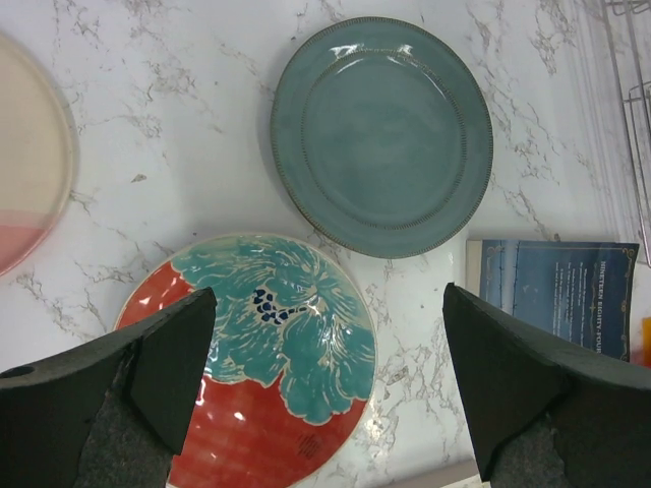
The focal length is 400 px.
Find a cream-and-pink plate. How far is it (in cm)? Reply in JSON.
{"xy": [25, 193], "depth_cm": 29.6}
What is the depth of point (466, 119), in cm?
39.6
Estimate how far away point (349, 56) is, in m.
0.366
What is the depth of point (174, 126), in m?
0.331
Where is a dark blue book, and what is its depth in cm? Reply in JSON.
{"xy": [554, 295], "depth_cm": 42.0}
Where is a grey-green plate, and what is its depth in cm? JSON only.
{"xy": [381, 132], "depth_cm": 38.4}
